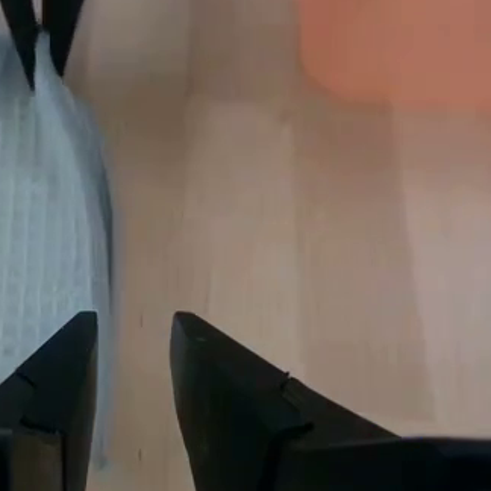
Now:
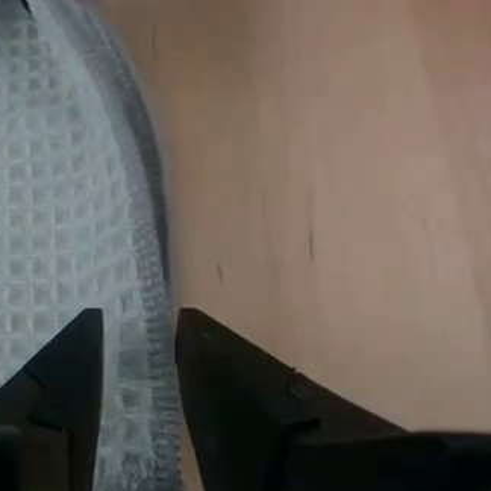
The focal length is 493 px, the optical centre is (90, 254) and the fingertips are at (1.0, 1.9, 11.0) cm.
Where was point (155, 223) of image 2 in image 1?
[107, 269]
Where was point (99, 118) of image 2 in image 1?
[71, 190]
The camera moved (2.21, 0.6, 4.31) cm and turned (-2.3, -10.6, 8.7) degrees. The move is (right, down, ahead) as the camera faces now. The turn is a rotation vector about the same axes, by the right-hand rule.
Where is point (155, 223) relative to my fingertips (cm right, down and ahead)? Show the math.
In image 1: (107, 269)
Lens distortion: small
With the camera's turn undone = (107, 269) rotated by (2.3, 10.6, -8.7) degrees = (200, 239)
Shift in x = 200 - 155 = 45 px
Pixels from centre = 200 - 90 = 110 px
Depth = (focal length * move right - pixels from centre * move ahead) / shift = (493 * 2.21 - 110 * 4.31) / 45 = (1089.53 - 474.1) / 45 = 615.43 / 45 = 13.7 cm
Right of the camera = (x - centre x) * depth / focal length = (155 - 90) * 13.7 / 493 = 1.8 cm
Down from the camera = (y - centre y) * depth / focal length = (223 - 254) * 13.7 / 493 = -0.9 cm
From the fingertips = (right, down, depth) - fingertips = (1.8, -0.9, 13.7) - (1.0, 1.9, 11.0) = (0.8, -2.8, 2.7) cm
Between the fingers? no
